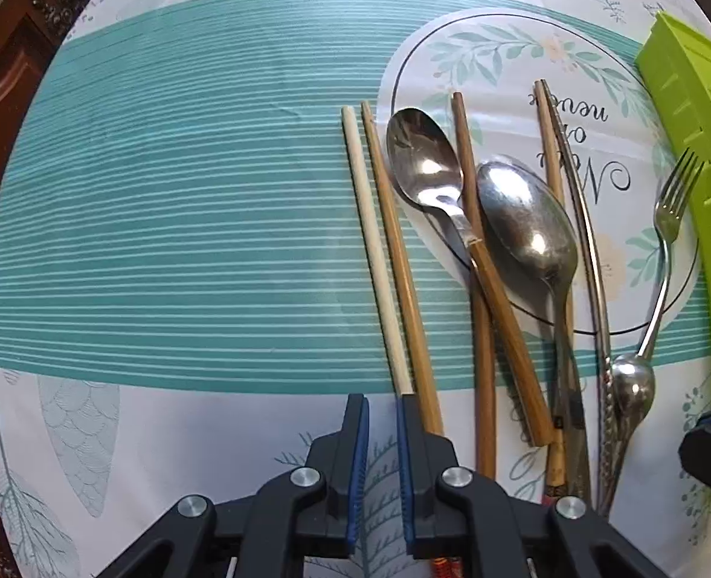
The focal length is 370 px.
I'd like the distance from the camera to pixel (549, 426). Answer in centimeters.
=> 12.4cm
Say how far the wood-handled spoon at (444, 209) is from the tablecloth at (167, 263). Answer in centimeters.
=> 11.6cm
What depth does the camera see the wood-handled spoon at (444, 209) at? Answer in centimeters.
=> 14.1cm
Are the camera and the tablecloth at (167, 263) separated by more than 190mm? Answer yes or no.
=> no
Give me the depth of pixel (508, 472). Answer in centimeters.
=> 12.8cm
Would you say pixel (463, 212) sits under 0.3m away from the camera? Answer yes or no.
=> yes
